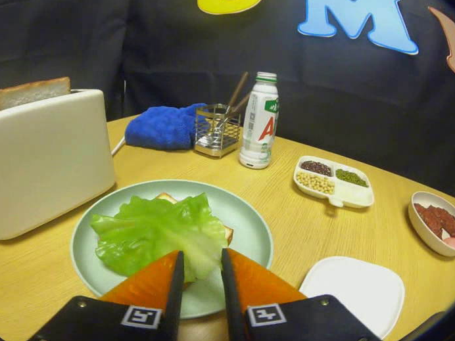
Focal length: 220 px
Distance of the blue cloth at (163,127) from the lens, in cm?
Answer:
That's 47.2 cm.
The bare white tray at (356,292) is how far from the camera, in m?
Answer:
I'd estimate 0.143 m.
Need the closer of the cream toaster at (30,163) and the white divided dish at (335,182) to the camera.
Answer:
The cream toaster is closer.
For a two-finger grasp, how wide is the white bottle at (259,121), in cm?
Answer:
5.9 cm
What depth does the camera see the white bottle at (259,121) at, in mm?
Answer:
Around 364 mm.
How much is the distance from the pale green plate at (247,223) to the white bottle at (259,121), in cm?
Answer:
My estimate is 21.4 cm.
